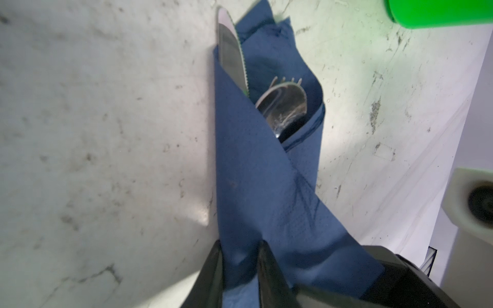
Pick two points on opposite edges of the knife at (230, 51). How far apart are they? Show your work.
True span ≈ 1.1 cm
Opposite edges: (218, 54), (241, 49)
Span in pixels = √((241 - 218)² + (54 - 49)²) = 24 px
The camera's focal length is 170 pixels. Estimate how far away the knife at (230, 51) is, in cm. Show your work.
Depth = focal length · true span / span in pixels = 170 · 1.1 / 24 = 7.8 cm
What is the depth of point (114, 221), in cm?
6.9
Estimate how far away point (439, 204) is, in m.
0.347
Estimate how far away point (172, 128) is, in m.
0.073
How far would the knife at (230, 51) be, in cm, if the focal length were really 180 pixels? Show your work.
Depth = focal length · true span / span in pixels = 180 · 1.1 / 24 = 8.3 cm
